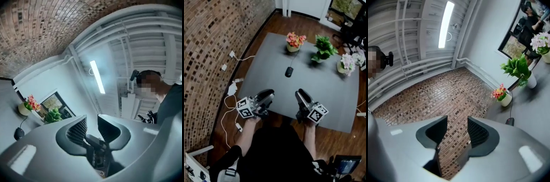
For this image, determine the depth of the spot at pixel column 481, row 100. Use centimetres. roughly 166 cm
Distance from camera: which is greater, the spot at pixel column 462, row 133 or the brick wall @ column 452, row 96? the brick wall @ column 452, row 96
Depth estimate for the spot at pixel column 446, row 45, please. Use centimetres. roughly 169 cm
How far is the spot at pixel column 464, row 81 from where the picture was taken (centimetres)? roughly 197 cm
